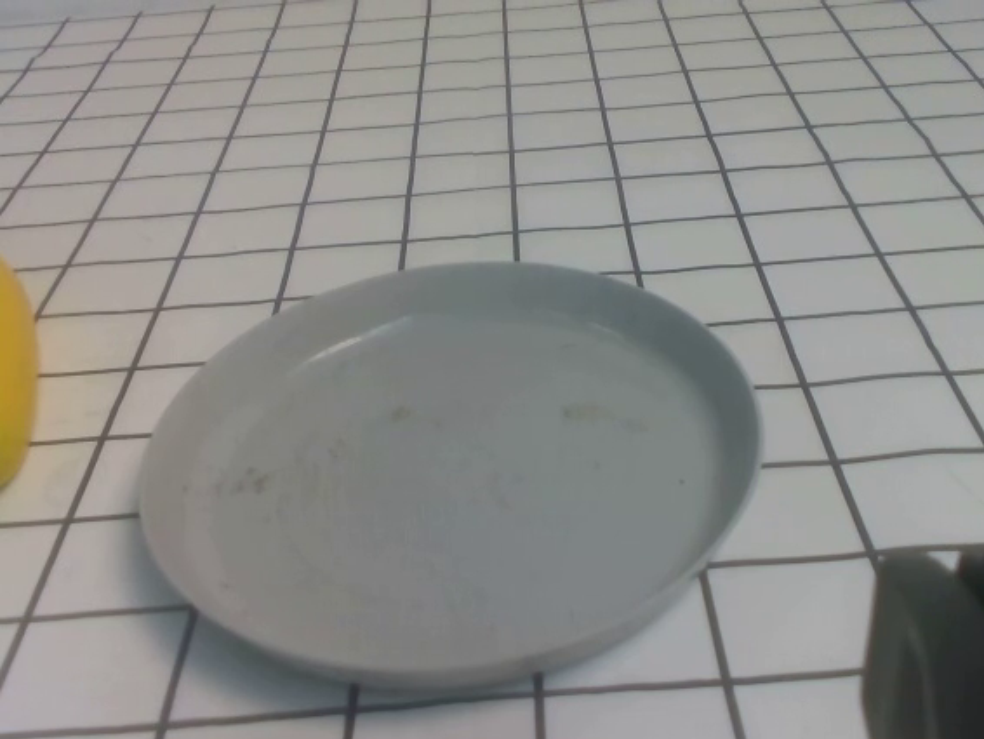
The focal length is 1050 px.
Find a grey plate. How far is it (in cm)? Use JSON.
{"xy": [452, 468], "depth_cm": 33.6}
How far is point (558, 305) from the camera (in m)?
0.390
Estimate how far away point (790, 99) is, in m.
0.541
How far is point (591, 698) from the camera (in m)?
0.267
